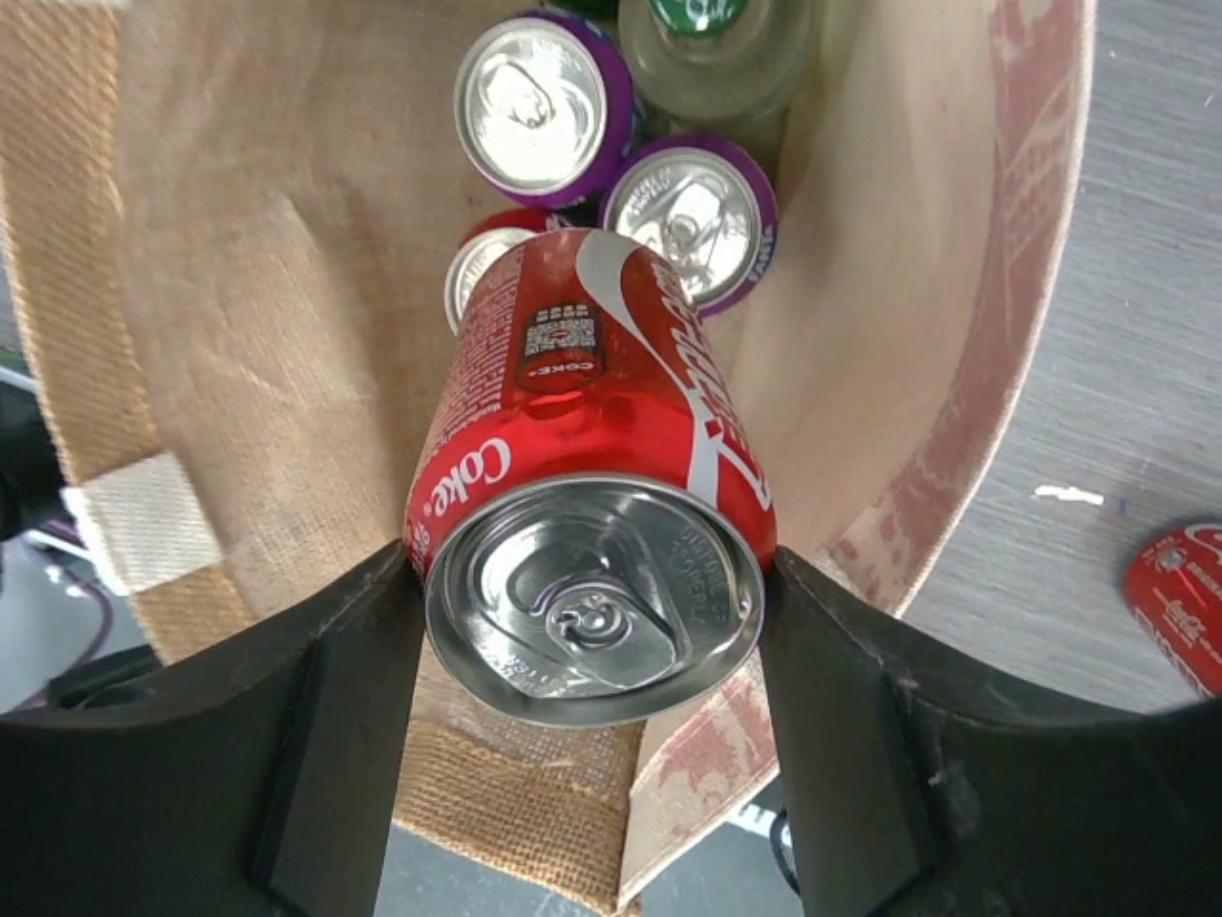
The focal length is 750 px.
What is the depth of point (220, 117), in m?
0.22
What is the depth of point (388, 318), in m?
0.31
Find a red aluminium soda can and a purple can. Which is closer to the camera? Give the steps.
Red aluminium soda can: pixel (592, 530), depth ≈ 11.3 cm
Purple can: pixel (545, 104), depth ≈ 24.9 cm
Comparison: 11.3 < 24.9
Closer: red aluminium soda can
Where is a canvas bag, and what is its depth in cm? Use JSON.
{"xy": [239, 190], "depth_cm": 23.7}
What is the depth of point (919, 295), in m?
0.19
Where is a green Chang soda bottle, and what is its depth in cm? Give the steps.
Position in the image: (718, 65)
Edges: (638, 88), (797, 88)
Size in the image = 797 - 638 = 159 px
Physical size ≈ 5.1 cm
Distance from the camera = focal length * physical size / size in the image = 750 * 5.1 / 159 = 24.1 cm
